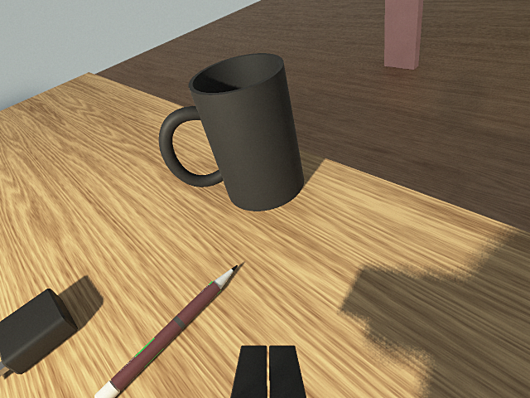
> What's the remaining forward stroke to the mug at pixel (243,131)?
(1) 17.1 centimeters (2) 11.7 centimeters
(2)
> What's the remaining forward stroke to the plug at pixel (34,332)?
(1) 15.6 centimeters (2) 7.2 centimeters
(2)
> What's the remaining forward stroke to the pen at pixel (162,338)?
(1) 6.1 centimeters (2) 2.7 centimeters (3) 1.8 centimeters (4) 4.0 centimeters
(1)
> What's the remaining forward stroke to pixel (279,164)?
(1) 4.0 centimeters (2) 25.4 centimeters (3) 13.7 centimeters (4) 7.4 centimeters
(3)
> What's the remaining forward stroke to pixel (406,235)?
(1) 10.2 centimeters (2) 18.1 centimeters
(1)
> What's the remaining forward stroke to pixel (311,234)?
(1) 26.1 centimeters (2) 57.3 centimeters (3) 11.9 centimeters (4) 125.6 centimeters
(3)
